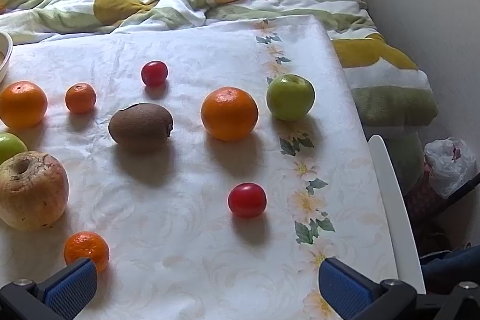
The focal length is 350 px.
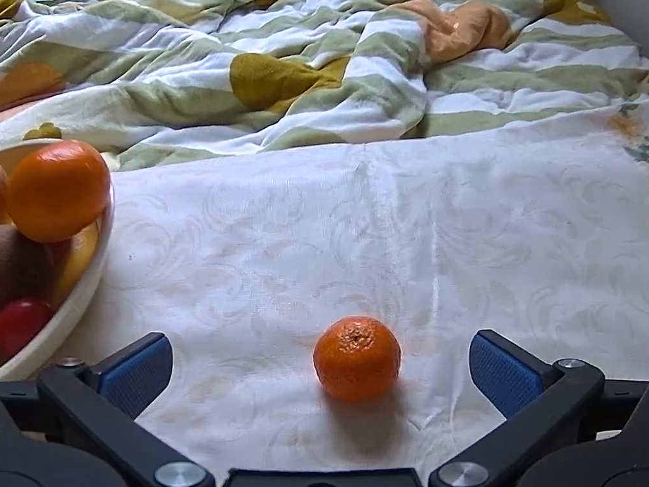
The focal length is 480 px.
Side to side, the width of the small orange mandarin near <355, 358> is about 1.4 inches.
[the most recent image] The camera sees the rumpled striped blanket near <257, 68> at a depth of 25.2 inches.
